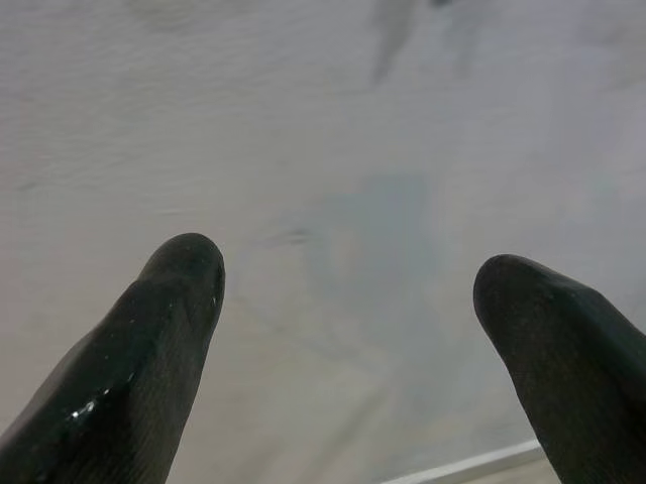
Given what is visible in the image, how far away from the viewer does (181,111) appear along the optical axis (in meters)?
0.191

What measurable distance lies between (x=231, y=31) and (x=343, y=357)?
28.4 cm

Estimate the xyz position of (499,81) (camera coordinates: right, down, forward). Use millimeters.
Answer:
(97, -93, 228)

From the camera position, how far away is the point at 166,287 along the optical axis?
7.4cm

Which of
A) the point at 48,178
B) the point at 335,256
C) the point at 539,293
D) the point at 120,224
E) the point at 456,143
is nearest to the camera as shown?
the point at 539,293

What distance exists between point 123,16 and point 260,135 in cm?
7.6

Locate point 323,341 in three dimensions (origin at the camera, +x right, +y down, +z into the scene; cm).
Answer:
(-0.3, 8.1, 34.6)

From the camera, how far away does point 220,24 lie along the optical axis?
17.2 centimetres

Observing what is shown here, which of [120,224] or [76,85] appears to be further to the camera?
[120,224]

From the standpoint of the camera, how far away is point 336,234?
269mm

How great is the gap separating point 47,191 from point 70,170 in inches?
0.64

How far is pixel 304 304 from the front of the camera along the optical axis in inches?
12.04

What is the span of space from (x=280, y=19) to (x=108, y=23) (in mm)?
69

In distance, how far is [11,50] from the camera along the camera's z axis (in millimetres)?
157

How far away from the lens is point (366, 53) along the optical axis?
0.649 ft

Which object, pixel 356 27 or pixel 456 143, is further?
pixel 456 143

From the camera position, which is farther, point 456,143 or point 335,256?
point 335,256

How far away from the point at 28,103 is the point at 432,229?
9.46 inches

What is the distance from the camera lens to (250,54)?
18.3cm

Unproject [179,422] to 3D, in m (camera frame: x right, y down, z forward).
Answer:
(-0.027, 0.033, 0.075)

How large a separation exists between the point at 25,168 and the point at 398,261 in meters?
0.231

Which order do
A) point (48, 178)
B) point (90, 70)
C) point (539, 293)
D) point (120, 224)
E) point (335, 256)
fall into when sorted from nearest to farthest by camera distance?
point (539, 293), point (90, 70), point (48, 178), point (120, 224), point (335, 256)

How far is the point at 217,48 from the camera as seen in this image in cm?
17.8
